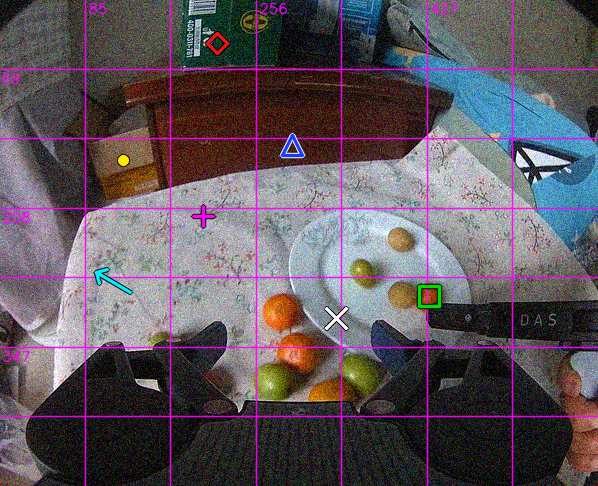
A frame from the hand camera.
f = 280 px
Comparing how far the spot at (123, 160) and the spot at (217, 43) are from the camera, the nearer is the spot at (217, 43).
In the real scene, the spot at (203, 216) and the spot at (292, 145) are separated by 16 cm, point to point.
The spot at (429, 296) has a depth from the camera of 25 cm.
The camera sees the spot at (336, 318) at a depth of 24 cm.
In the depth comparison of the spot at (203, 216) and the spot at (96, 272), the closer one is the spot at (96, 272).
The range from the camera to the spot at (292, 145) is 38 cm.
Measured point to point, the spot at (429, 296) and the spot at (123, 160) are 51 cm apart.
